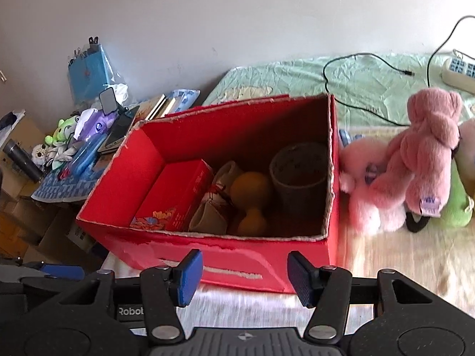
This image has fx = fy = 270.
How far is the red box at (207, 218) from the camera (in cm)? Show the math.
True size ≈ 19.9 cm
Endpoints: (206, 107), (209, 283)
Size in the image = √((209 - 206)² + (283 - 107)²) = 176 px
Distance from the camera = focal length × true size / size in the image = 270 × 19.9 / 176 = 30.5 cm
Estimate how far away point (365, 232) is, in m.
0.256
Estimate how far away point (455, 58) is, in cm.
35.9
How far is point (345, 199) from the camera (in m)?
0.286
